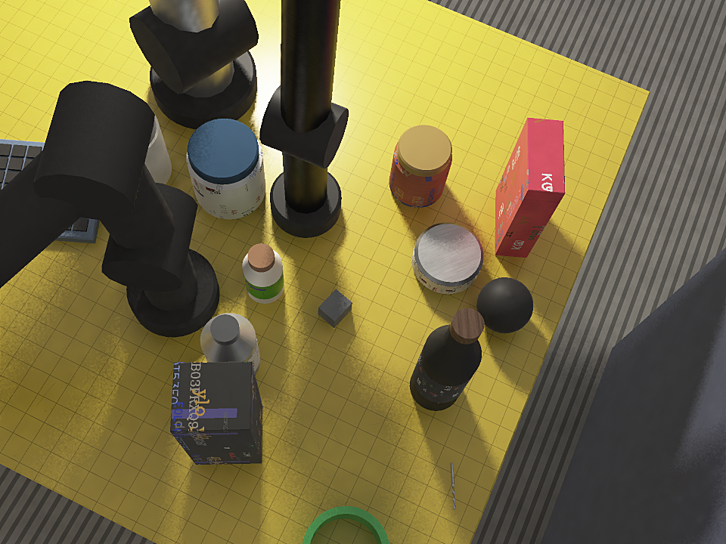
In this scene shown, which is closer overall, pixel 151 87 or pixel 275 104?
pixel 275 104

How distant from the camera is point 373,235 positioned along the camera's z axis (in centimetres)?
106.3

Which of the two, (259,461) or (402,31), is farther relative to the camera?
(402,31)

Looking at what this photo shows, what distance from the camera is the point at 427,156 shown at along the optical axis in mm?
1000

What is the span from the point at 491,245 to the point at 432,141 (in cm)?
15.8

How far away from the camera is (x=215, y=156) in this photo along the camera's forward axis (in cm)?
97.4

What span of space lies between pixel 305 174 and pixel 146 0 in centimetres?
43.5

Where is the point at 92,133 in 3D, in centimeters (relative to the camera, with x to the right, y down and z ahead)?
(-21.3, -11.0, 66.6)

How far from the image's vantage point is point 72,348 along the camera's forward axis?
987mm

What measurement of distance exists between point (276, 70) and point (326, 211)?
0.243m

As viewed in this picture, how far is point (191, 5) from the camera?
3.085 ft

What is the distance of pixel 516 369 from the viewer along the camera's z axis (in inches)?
39.66

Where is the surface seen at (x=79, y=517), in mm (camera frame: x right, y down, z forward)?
(-591, 512, 1761)

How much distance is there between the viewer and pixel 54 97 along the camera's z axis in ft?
3.652

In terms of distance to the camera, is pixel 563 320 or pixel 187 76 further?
pixel 563 320

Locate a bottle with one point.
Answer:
(448, 361)

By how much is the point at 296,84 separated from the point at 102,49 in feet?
1.544

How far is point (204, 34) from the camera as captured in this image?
3.211 ft
